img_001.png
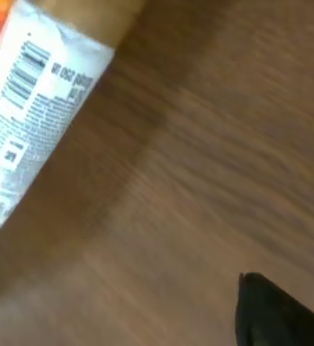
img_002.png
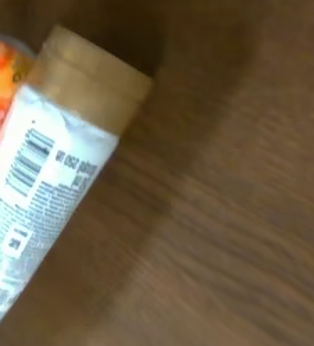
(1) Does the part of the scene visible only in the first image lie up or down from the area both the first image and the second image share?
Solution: down
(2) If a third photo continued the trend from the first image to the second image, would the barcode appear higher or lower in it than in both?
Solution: lower
